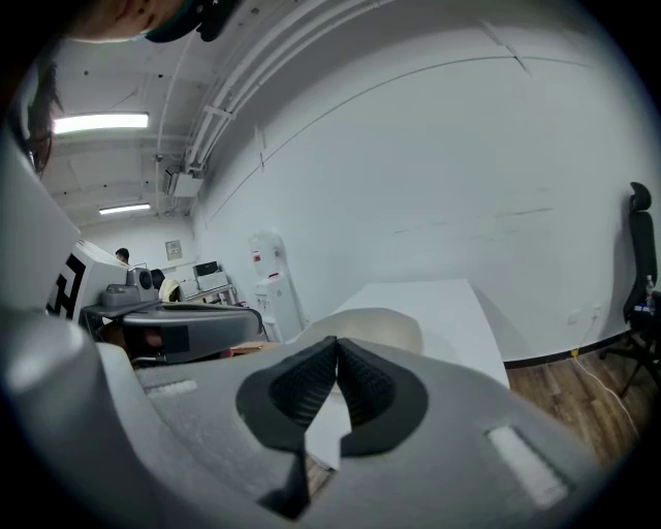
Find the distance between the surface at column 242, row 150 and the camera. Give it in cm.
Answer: 185.6
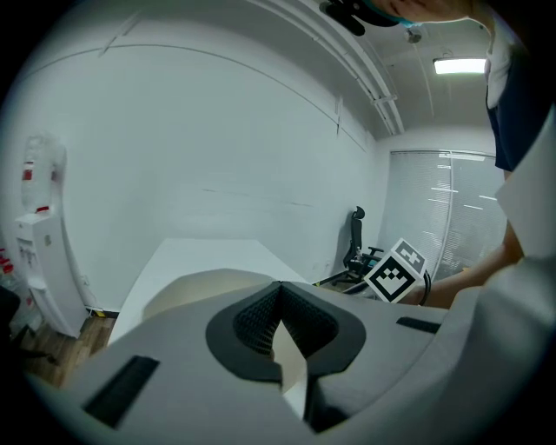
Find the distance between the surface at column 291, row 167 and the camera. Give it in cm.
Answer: 119.2
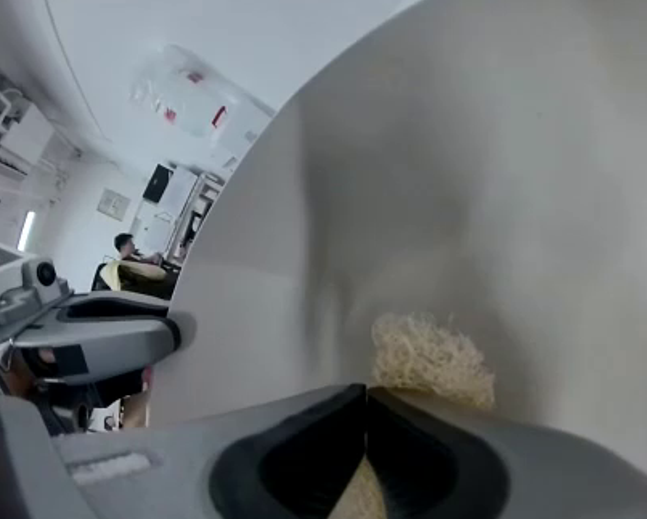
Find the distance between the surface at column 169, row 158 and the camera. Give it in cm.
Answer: 236.1
